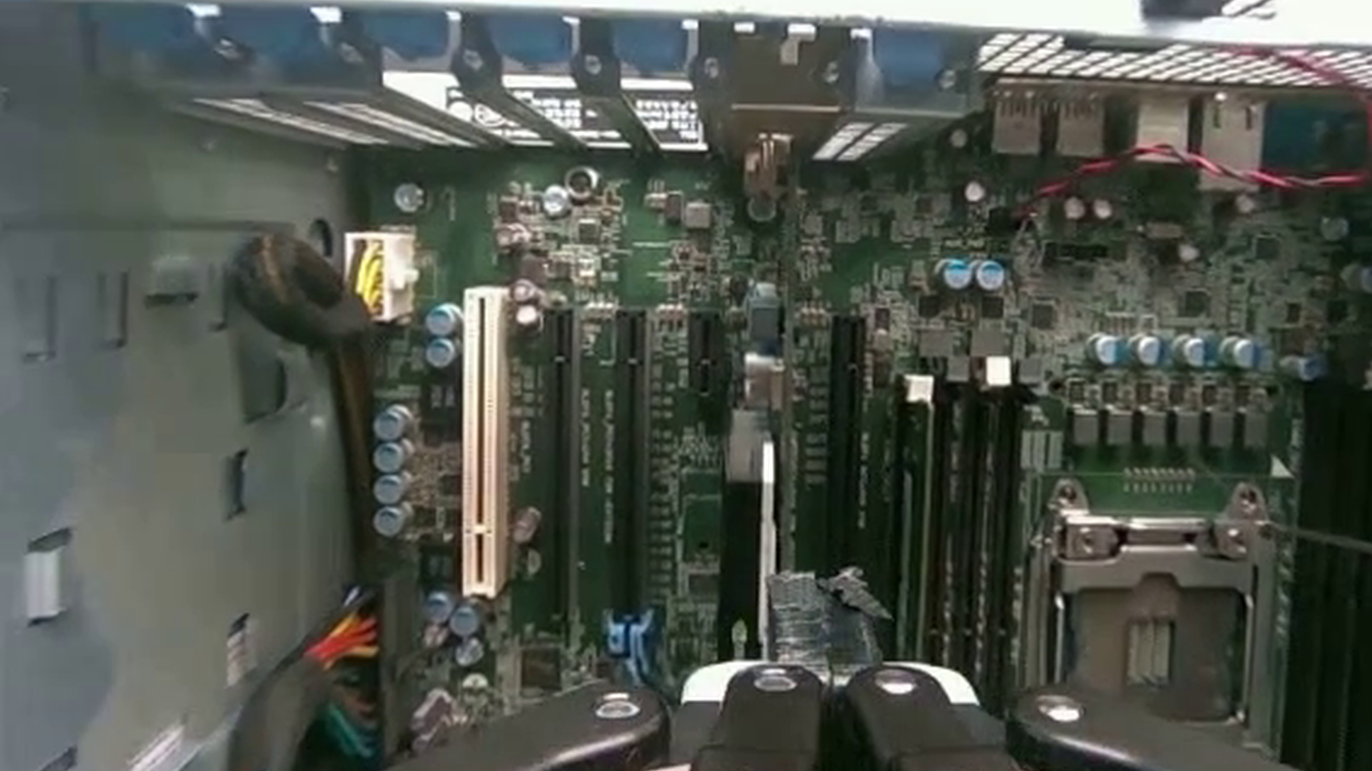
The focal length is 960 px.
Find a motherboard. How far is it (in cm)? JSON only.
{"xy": [973, 372], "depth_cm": 26.7}
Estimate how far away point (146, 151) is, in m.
0.18
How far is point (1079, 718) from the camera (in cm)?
10.0
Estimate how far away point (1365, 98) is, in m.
0.25
